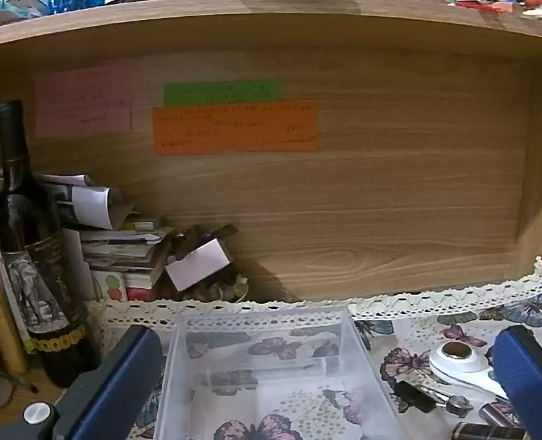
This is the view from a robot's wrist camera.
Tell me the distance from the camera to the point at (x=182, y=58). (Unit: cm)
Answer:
45.5 centimeters
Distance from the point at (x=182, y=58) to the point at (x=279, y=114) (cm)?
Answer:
14.2 centimeters
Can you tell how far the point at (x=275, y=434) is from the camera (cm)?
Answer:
30.4 centimeters
